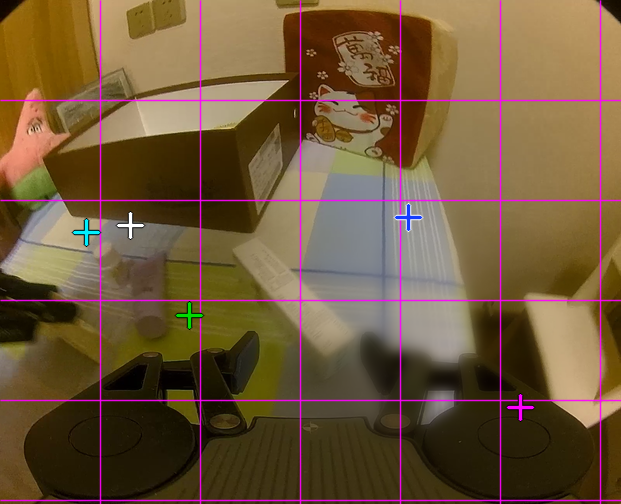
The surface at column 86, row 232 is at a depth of 32.4 centimetres.
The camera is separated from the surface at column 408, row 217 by 31.8 centimetres.
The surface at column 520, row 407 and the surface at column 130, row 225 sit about 40.9 centimetres from each other.
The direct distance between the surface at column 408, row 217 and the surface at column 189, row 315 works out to 25.3 centimetres.
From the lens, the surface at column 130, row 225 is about 32.7 centimetres away.
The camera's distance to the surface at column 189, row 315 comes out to 23.9 centimetres.
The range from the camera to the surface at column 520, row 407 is 5.2 centimetres.
